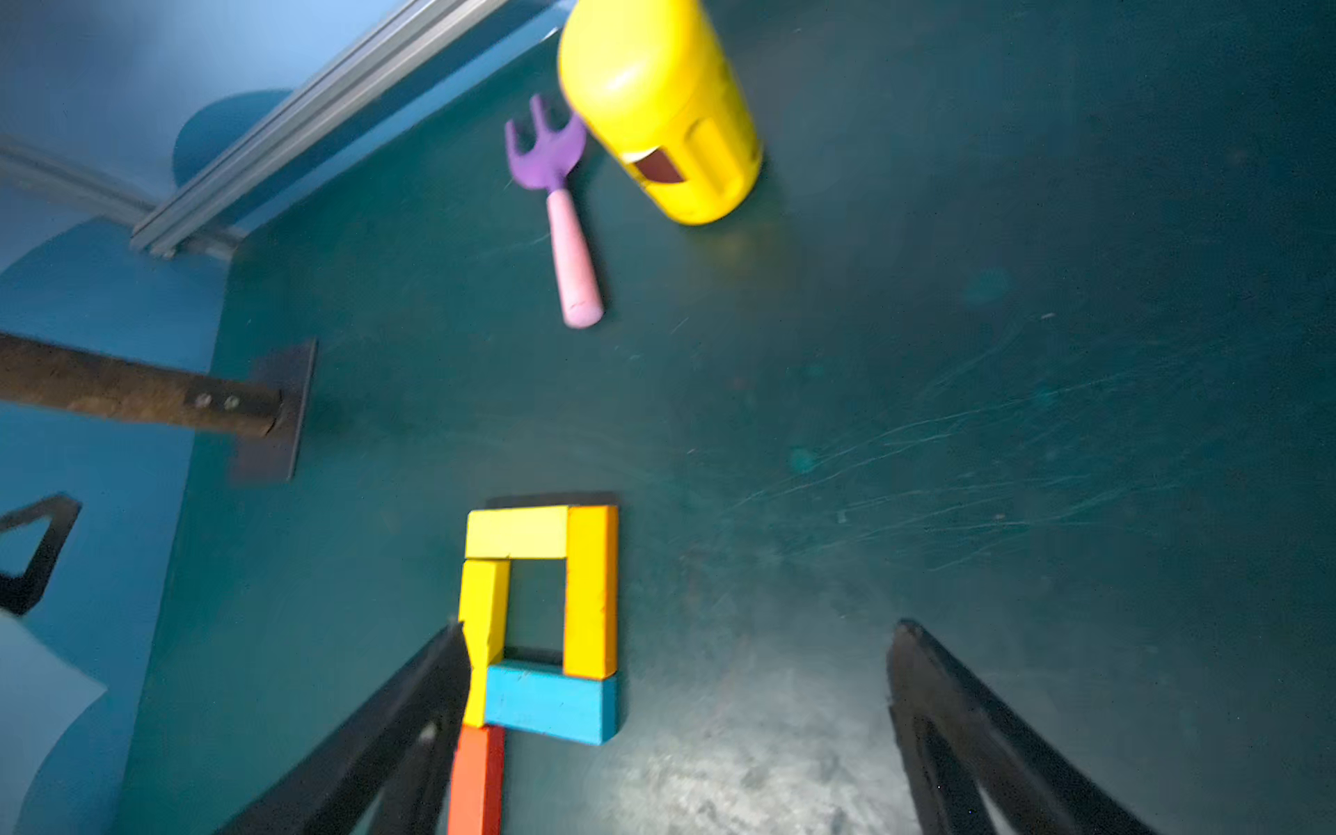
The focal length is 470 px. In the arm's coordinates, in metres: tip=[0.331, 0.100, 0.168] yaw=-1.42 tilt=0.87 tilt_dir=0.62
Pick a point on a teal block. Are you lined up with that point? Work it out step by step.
Teal block: at (545, 703)
Where the gripper would land if it went straight down: (821, 598)
Error right in the image ≈ -0.159 m
Error up in the image ≈ -0.061 m
Image right, in the arm's axes = (cos(yaw), sin(yaw)) = (cos(-1.42), sin(-1.42)) = (0.150, -0.989)
Image up, in the arm's axes = (-sin(yaw), cos(yaw)) = (0.989, 0.150)
Move = error right · image right + error up · image up = -0.159 · (0.150, -0.989) + (-0.061) · (0.989, 0.150) = (-0.084, 0.148) m
New position = tip + move = (0.331, 0.100) + (-0.084, 0.148) = (0.247, 0.248) m
Length of the move = √((-0.084)² + 0.148²) = 0.170 m
Lined up (within 0.02 m)? 0.170 ≥ 0.02, so no
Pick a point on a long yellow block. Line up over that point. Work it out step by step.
Long yellow block: at (484, 586)
Where the gripper would land if it went straight down: (821, 598)
Error right in the image ≈ -0.219 m
Error up in the image ≈ -0.003 m
Image right, in the arm's axes = (cos(yaw), sin(yaw)) = (cos(-1.42), sin(-1.42)) = (0.150, -0.989)
Image up, in the arm's axes = (-sin(yaw), cos(yaw)) = (0.989, 0.150)
Move = error right · image right + error up · image up = -0.219 · (0.150, -0.989) + (-0.003) · (0.989, 0.150) = (-0.036, 0.216) m
New position = tip + move = (0.331, 0.100) + (-0.036, 0.216) = (0.295, 0.316) m
Length of the move = √((-0.036)² + 0.216²) = 0.219 m
Lined up to begin with (within 0.02 m)? 0.219 ≥ 0.02, so no
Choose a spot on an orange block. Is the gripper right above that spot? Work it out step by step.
Orange block: at (480, 755)
Where the gripper would land if it went straight down: (821, 598)
Error right in the image ≈ -0.212 m
Error up in the image ≈ -0.095 m
Image right, in the arm's axes = (cos(yaw), sin(yaw)) = (cos(-1.42), sin(-1.42)) = (0.150, -0.989)
Image up, in the arm's axes = (-sin(yaw), cos(yaw)) = (0.989, 0.150)
Move = error right · image right + error up · image up = -0.212 · (0.150, -0.989) + (-0.095) · (0.989, 0.150) = (-0.126, 0.195) m
New position = tip + move = (0.331, 0.100) + (-0.126, 0.195) = (0.205, 0.295) m
Length of the move = √((-0.126)² + 0.195²) = 0.232 m
Lined up (within 0.02 m)? 0.232 ≥ 0.02, so no
